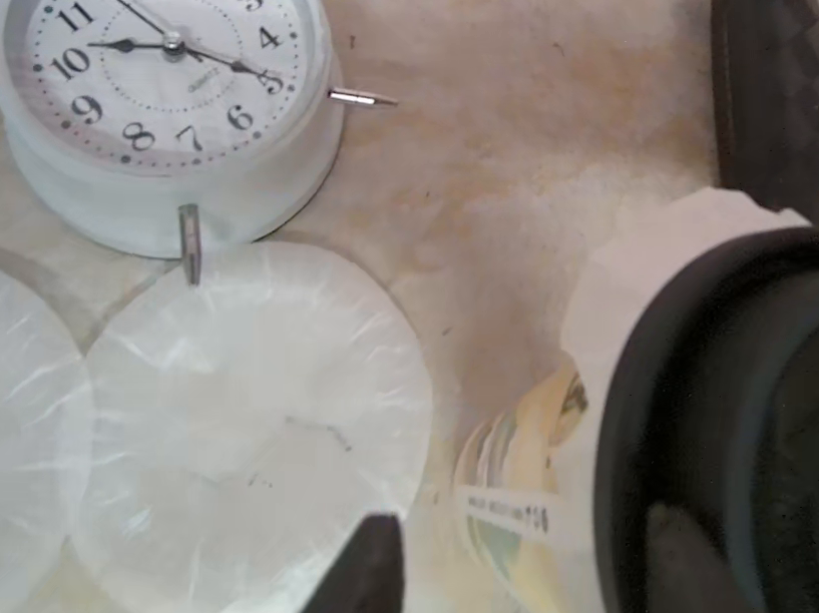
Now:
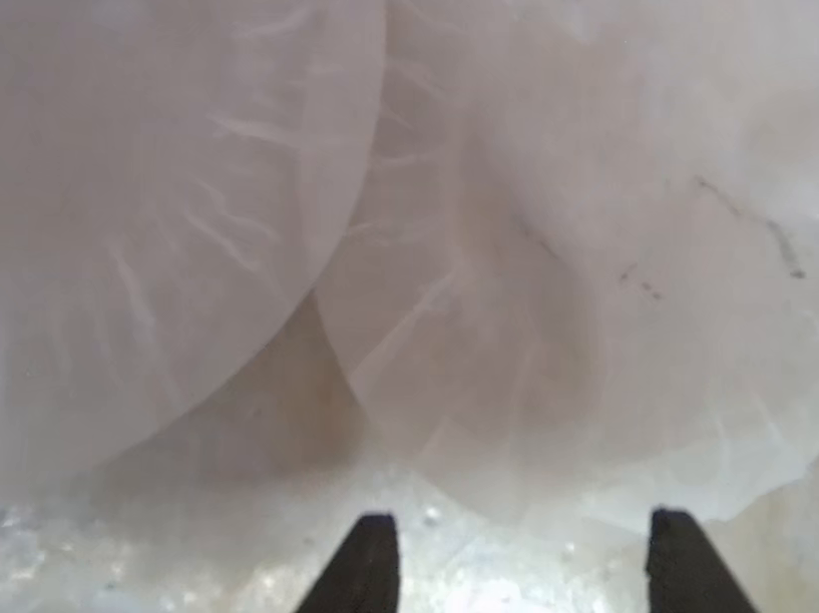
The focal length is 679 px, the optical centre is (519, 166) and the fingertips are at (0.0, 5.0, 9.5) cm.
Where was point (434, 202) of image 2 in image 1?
[134, 474]
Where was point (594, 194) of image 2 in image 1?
[228, 444]
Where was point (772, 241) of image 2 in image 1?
[331, 436]
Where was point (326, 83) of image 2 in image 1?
[67, 433]
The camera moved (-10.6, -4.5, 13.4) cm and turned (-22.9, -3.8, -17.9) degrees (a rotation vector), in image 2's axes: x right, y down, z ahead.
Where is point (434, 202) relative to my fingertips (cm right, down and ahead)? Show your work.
Match in image 1: (134, 474)
Lens distortion: small
Without the rotation = (134, 474) rotated by (22.9, 3.8, 17.9) degrees = (183, 72)
Parallax in x = 183 - 434 = -251 px
Pixels from centre = 183 - 519 = -336 px
Depth = (focal length · move right - pixels from centre · move ahead) / parallax = (679 · (-10.6) - (-336) · 13.4) / (-251) = (-7197.4 - (-4502.4)) / (-251) = -2695 / (-251) = 10.7 cm
Right of the camera = (x - centre x) · depth / focal length = (434 - 519) · 10.7 / 679 = -1.3 cm
Down from the camera = (y - centre y) · depth / focal length = (202 - 166) · 10.7 / 679 = 0.6 cm
Offset = (right, down, depth) - fingertips = (-1.3, 0.6, 10.7) - (0.0, 5.0, 9.5) = (-1.3, -4.4, 1.2) cm
If I closed now, would that point be between the fingertips? no
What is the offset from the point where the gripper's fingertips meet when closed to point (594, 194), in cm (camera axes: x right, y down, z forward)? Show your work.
Match in image 1: (228, 444)
Lens distortion: small
Without the rotation = (228, 444) rotated by (22.9, 3.8, 17.9) degrees = (268, 73)
Parallax in x = 268 - 594 = -326 px
Pixels from centre = 268 - 519 = -251 px
Depth = (focal length · move right - pixels from centre · move ahead) / parallax = (679 · (-10.6) - (-251) · 13.4) / (-326) = (-7197.4 - (-3363.4)) / (-326) = -3834 / (-326) = 11.8 cm
Right of the camera = (x - centre x) · depth / focal length = (594 - 519) · 11.8 / 679 = 1.3 cm
Down from the camera = (y - centre y) · depth / focal length = (194 - 166) · 11.8 / 679 = 0.5 cm
Offset = (right, down, depth) - fingertips = (1.3, 0.5, 11.8) - (0.0, 5.0, 9.5) = (1.3, -4.5, 2.3) cm
If I closed now, would that point be between the fingertips? no
